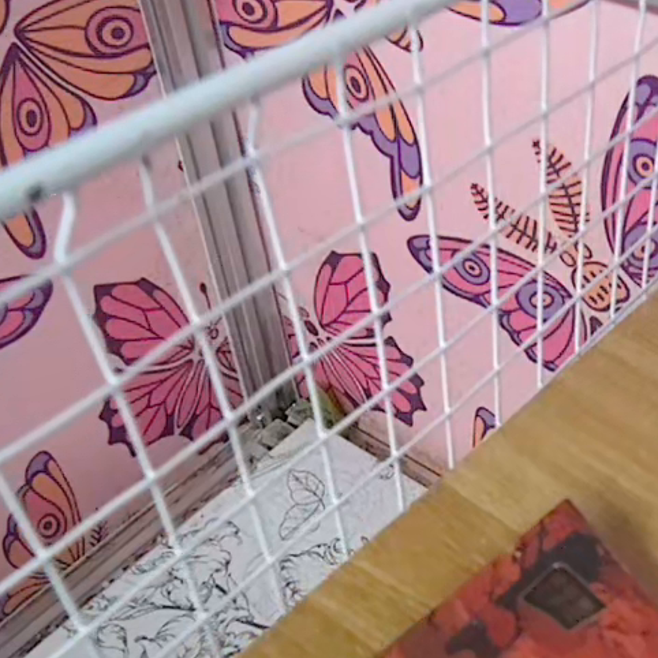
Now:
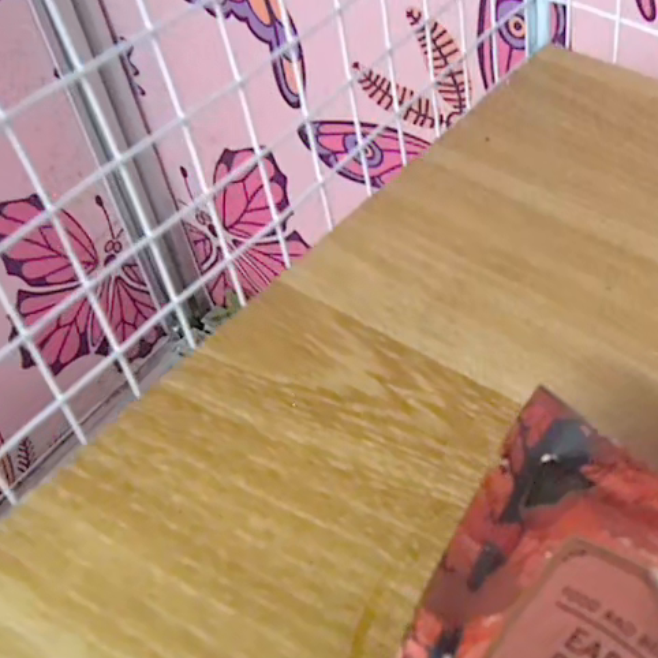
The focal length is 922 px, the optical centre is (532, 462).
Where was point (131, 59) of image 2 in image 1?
[257, 170]
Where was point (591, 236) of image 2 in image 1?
out of view
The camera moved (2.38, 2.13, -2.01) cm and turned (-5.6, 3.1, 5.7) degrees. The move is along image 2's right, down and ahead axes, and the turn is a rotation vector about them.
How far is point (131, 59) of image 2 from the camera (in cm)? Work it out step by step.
In image 1: (257, 170)
Lens distortion: small, but non-square pixels can throw off triangulation
Estimated depth ≈ 64.8 cm
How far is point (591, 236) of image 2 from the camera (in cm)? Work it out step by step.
In image 1: out of view, so can't triangulate
Estimated depth ≈ 17.9 cm
